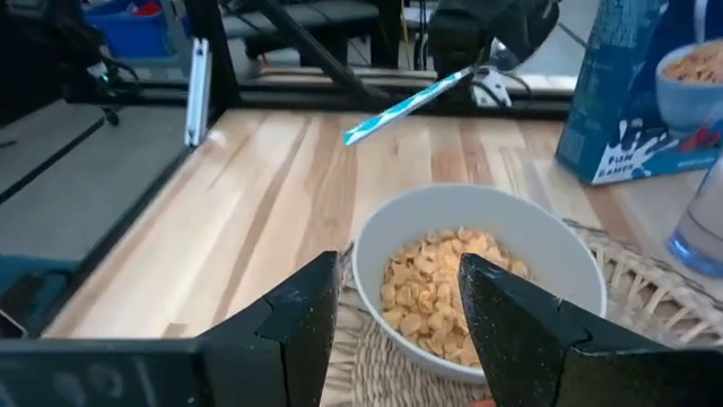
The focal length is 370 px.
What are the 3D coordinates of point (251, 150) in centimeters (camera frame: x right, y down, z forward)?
(-16.4, -7.9, 52.1)

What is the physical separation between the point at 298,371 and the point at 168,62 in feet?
9.69

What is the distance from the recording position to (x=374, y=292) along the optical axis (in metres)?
0.29

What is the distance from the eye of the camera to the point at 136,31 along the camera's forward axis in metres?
2.35

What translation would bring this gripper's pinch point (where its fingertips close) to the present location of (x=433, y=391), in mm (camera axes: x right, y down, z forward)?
(36, 112, 147)

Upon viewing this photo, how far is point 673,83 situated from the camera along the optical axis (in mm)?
369

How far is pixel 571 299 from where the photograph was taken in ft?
0.86

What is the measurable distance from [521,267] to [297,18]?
2.715 ft

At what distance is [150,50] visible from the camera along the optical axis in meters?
2.44

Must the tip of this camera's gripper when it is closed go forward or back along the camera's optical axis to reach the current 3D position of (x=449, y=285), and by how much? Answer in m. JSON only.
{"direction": "forward", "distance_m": 0.171}

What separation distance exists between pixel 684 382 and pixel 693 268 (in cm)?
41.0

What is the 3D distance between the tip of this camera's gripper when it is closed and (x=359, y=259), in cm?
16.3

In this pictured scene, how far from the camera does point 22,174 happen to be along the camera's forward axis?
6.739 ft

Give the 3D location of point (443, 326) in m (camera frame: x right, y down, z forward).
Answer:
(0.057, 0.088, 0.271)

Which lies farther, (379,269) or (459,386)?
(379,269)

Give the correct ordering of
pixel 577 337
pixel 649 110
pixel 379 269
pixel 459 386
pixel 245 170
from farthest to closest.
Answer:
pixel 245 170 > pixel 649 110 > pixel 379 269 > pixel 459 386 > pixel 577 337

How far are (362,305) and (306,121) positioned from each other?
366mm

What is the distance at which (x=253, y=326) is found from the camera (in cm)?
6.3

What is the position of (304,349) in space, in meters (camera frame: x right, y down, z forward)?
(-0.012, 0.028, 0.071)

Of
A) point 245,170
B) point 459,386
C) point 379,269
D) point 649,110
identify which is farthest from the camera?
point 245,170

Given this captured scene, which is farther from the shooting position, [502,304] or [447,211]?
[447,211]

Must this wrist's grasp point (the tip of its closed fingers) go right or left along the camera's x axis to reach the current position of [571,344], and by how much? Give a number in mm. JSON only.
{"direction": "right", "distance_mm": 22}

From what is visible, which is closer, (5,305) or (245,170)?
(5,305)

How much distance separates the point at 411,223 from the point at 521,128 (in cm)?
33.2

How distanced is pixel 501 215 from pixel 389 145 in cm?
23.9

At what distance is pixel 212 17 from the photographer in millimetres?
528

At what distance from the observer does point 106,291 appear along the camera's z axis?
13.16 inches
